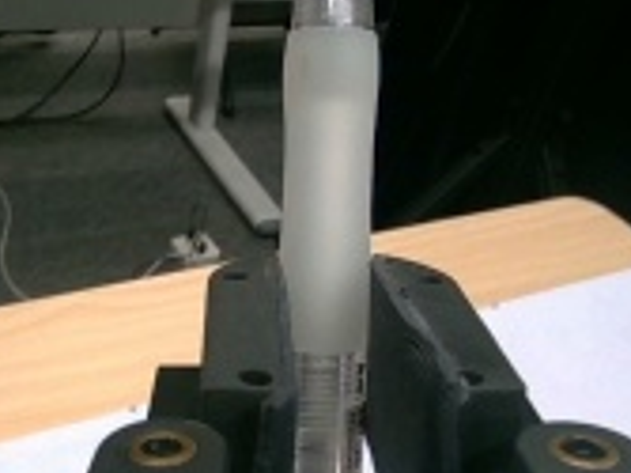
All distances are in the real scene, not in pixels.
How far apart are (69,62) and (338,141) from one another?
201.1cm

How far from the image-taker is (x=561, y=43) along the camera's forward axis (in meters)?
1.254

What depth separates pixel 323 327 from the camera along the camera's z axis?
96 mm

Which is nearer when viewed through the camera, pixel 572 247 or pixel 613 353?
pixel 613 353

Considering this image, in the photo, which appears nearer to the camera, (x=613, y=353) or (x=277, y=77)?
(x=613, y=353)

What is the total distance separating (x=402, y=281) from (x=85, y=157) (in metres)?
1.625

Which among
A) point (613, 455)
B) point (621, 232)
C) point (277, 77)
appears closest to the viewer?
point (613, 455)

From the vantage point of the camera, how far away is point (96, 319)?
395 mm

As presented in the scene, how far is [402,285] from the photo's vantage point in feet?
0.317

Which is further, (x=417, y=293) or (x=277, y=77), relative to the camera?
(x=277, y=77)

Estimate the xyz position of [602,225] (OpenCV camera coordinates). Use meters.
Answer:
(0.197, -0.006, 0.580)

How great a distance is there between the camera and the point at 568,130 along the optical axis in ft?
4.322

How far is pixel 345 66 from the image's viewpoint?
0.093 m

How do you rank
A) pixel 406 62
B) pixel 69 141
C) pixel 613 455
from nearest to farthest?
1. pixel 613 455
2. pixel 406 62
3. pixel 69 141

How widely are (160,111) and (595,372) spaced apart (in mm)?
1573

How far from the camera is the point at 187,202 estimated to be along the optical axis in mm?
1586

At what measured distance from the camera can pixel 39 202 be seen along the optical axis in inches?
58.52

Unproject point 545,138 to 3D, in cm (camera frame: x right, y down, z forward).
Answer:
(36.8, -15.4, 136.5)

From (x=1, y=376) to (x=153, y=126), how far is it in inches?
58.47

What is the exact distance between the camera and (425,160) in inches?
56.97

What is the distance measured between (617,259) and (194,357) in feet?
0.988

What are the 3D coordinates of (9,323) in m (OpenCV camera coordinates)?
(-0.146, 0.041, 0.381)

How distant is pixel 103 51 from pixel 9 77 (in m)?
0.285
